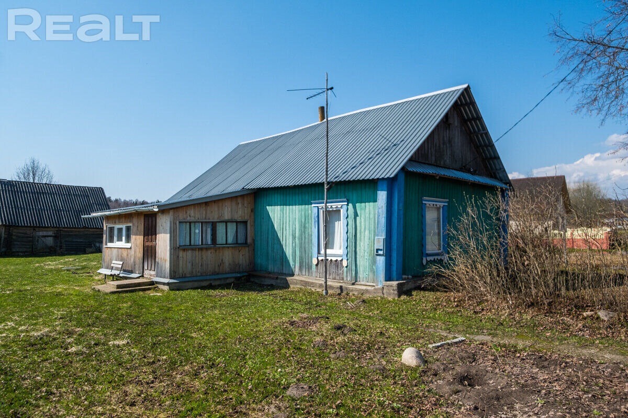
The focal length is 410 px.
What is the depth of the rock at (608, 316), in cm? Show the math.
Endpoints: (597, 311), (615, 318)
Actual span ~ 38.0 cm
Span in the image = sqrt((615 - 597)**2 + (318 - 311)**2) = 19 px
Distance = focal length * actual span / span in the image = 410 * 38.0 / 19 = 820.0 cm
